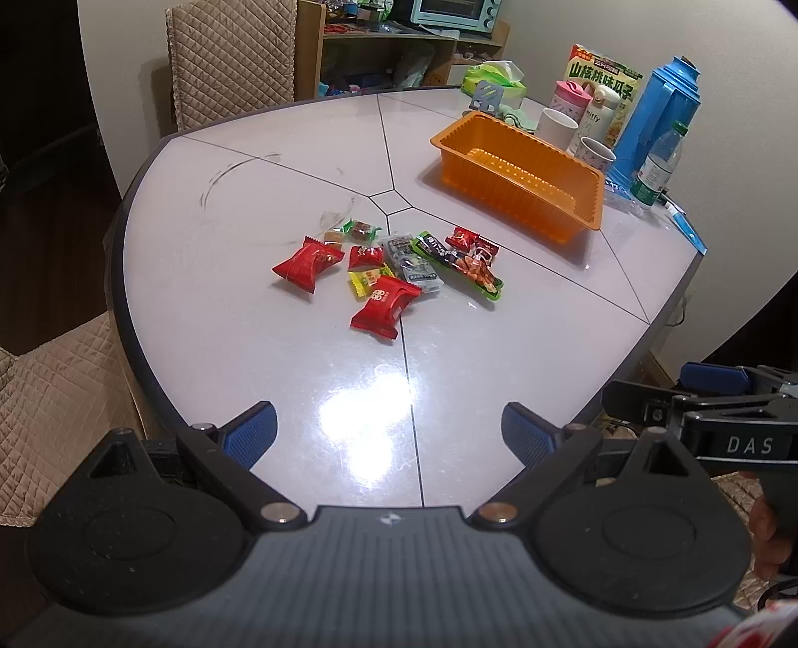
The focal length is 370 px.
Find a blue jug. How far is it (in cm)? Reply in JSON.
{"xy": [672, 97], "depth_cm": 48.9}
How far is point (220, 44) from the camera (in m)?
0.863
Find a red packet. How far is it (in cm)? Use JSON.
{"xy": [314, 257], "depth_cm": 38.2}
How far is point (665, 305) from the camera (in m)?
0.494
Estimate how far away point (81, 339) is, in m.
0.621
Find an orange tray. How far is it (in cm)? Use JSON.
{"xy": [538, 174], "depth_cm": 62.0}
